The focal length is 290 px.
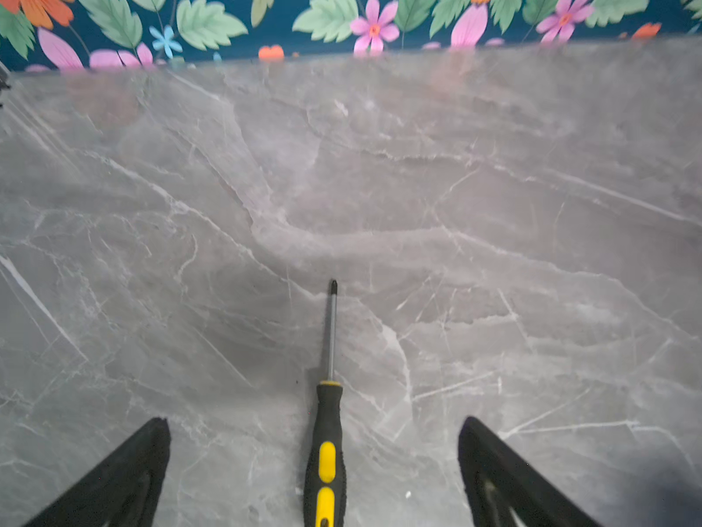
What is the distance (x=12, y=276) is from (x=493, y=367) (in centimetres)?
39.5

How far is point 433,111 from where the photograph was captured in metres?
0.341

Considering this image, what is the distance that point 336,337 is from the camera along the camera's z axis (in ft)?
0.743

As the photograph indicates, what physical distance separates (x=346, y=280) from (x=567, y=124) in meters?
0.303

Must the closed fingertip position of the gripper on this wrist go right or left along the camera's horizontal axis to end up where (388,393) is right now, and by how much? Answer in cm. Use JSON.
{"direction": "right", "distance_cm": 3.7}

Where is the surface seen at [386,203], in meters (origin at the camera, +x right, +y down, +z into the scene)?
(0.032, -0.053, 0.283)

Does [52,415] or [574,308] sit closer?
[52,415]

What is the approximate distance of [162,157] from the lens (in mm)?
282

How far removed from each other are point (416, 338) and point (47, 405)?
10.66 inches

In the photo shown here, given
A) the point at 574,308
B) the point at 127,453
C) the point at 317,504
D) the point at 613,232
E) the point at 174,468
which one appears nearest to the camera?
the point at 127,453

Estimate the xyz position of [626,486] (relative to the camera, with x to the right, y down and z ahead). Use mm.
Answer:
(176, 134, 209)

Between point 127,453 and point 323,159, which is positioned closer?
point 127,453

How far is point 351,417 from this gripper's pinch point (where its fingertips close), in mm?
123

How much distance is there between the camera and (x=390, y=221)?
0.275 meters

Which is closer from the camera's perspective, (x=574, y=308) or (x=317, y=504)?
(x=317, y=504)

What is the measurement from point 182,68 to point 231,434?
0.386 m

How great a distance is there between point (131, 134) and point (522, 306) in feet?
1.332

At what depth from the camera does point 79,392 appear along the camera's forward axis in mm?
191

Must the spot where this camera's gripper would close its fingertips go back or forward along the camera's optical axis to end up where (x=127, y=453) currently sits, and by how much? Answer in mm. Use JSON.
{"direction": "back", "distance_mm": 23}

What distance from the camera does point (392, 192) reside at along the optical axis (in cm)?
28.9

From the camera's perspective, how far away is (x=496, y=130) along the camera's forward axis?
0.336 m

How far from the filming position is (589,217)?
29.8 cm

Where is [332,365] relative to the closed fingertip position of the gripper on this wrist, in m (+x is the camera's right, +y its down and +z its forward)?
(-0.003, 0.019, 0.122)

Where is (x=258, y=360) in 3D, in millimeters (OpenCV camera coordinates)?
(-70, 68, 214)

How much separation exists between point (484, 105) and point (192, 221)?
337 mm

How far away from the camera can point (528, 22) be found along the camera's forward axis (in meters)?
0.399

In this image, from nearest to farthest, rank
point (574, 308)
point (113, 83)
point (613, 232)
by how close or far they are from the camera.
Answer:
1. point (574, 308)
2. point (613, 232)
3. point (113, 83)
